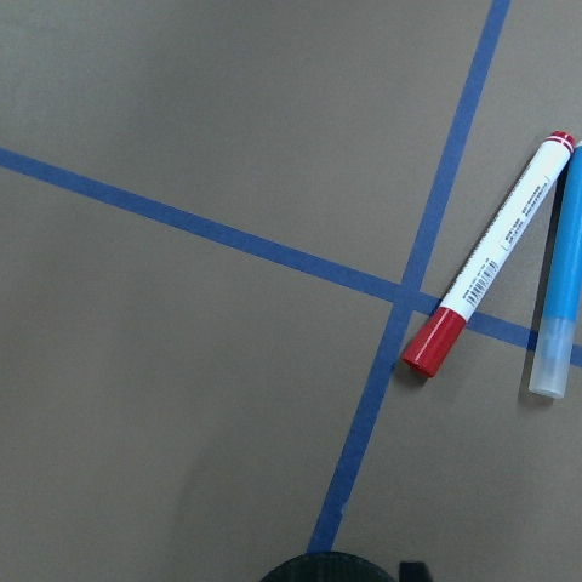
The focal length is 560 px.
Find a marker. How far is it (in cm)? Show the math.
Position in the image: (429, 346)
Edges: (477, 242), (504, 260)
Size in pixels = √((504 − 477)² + (260 − 242)²) = 32 px
Real size ≈ 1.5 cm
Distance = focal length × real size / size in pixels = 560 × 1.5 / 32 = 26.2 cm
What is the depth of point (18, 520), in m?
0.254
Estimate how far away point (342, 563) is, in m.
0.235
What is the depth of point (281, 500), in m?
0.251
